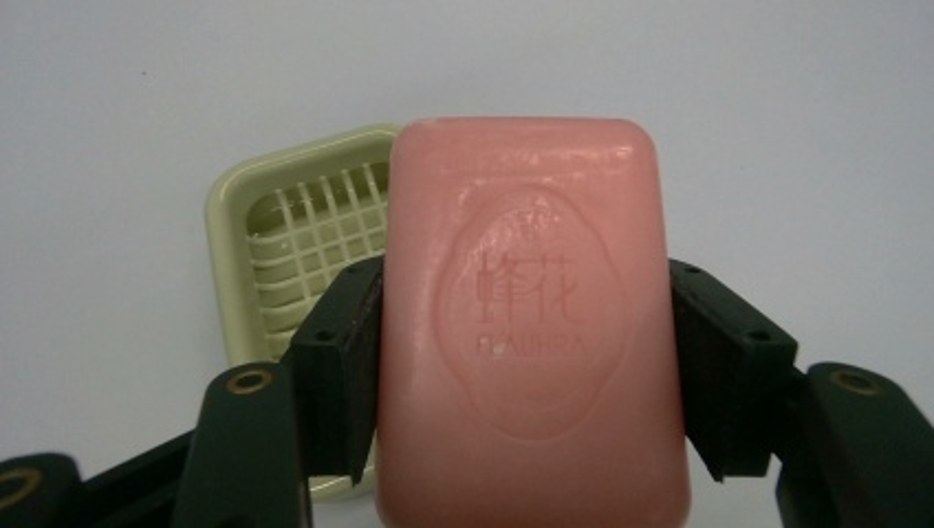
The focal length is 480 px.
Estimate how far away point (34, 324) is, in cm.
18.4
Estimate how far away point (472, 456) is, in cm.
7.5
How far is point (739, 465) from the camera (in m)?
0.074
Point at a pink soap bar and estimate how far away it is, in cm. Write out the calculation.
Pixel: (529, 430)
Opposite edges: (384, 323), (670, 323)
Apparent span = 670 - 384 = 286 px
True span ≈ 4.9 cm
Distance = focal length × true span / apparent span = 480 × 4.9 / 286 = 8.2 cm
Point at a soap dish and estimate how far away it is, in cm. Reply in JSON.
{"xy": [296, 203], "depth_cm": 18.6}
